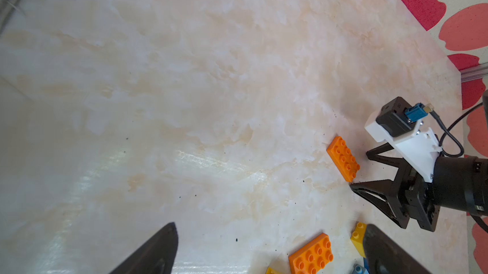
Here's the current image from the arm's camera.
To get the yellow brick located at (357, 238) closer to the gripper, should someone slide it right or left in the camera image?
(A) right
(B) left
-> (B) left
Suppose another picture is butted against this photo's right edge. Is the yellow brick located at (357, 238) nearer that shared border than the opposite edge?
(A) yes
(B) no
-> (A) yes
